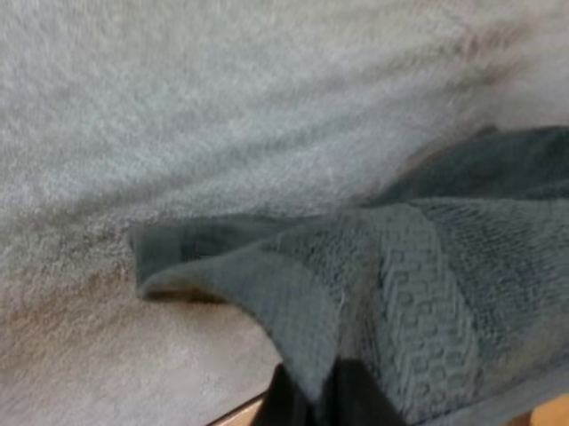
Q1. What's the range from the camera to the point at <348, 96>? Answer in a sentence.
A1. The depth is 37.7 cm.

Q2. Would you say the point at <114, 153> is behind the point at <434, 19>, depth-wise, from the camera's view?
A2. No

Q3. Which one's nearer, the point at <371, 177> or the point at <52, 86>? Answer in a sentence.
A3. The point at <52, 86> is nearer the lens.

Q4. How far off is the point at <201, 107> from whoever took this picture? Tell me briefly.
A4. Maybe 33.2 cm.

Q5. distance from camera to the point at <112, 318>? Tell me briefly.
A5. Roughly 30.9 cm.

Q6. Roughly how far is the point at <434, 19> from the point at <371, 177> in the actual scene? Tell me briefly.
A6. About 13.4 cm apart.

